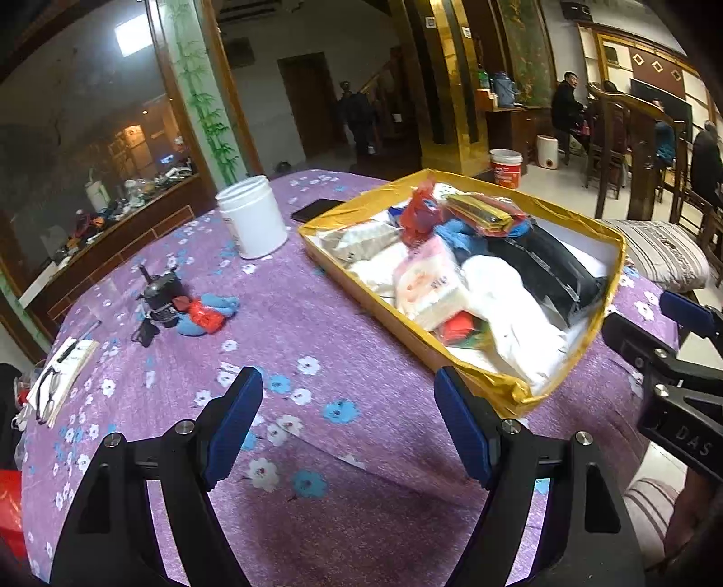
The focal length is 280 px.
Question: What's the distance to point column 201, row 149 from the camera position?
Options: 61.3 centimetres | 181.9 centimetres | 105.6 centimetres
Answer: 105.6 centimetres

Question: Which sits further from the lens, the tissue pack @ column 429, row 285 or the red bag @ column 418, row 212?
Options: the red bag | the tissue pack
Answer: the red bag

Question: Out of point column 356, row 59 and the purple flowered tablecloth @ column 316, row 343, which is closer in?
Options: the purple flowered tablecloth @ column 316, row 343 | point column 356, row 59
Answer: the purple flowered tablecloth @ column 316, row 343

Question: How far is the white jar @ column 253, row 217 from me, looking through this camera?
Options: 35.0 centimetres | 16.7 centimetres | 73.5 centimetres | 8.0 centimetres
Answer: 35.0 centimetres

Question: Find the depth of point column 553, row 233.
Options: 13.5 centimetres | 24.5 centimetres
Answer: 24.5 centimetres

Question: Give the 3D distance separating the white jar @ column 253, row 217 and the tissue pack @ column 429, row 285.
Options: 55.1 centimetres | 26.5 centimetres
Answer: 26.5 centimetres

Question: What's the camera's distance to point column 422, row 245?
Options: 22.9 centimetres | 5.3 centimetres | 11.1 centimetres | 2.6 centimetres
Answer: 22.9 centimetres

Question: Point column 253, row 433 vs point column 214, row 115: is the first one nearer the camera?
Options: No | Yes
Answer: Yes

